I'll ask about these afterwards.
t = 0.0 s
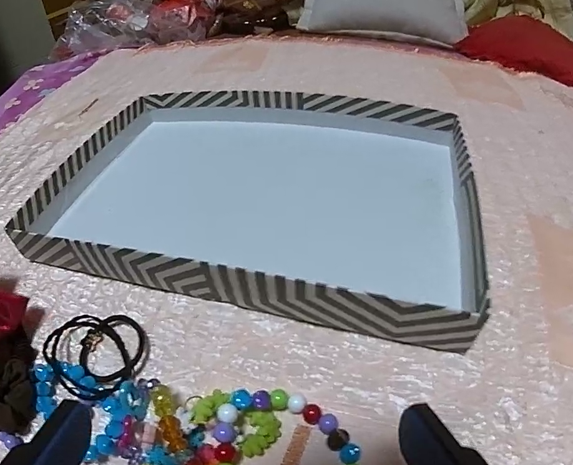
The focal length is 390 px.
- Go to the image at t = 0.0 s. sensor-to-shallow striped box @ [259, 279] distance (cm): 18.7
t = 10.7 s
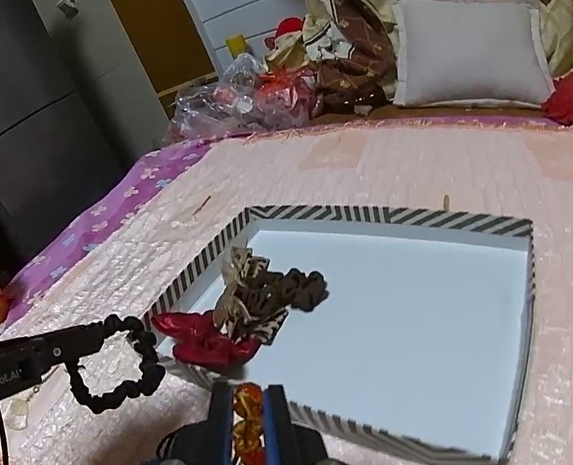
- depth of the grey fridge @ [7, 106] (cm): 108.7
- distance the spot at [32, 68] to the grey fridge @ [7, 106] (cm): 19.6
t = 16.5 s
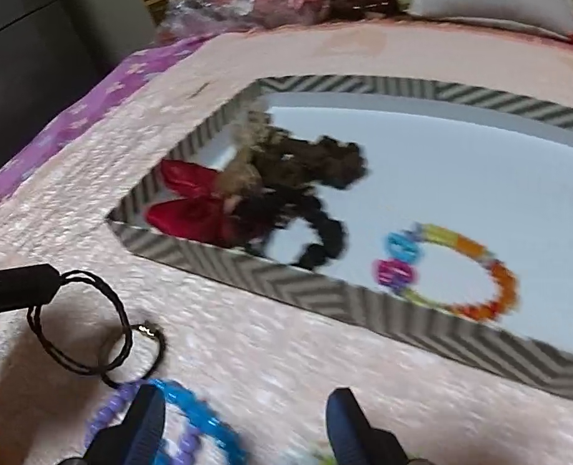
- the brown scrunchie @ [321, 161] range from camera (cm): 26.2
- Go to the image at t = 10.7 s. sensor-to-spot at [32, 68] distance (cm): 116.3
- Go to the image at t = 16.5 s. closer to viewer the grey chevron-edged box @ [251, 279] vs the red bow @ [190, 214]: grey chevron-edged box
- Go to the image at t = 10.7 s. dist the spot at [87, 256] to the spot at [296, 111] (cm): 62.7
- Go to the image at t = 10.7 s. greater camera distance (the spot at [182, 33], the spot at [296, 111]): spot at [182, 33]
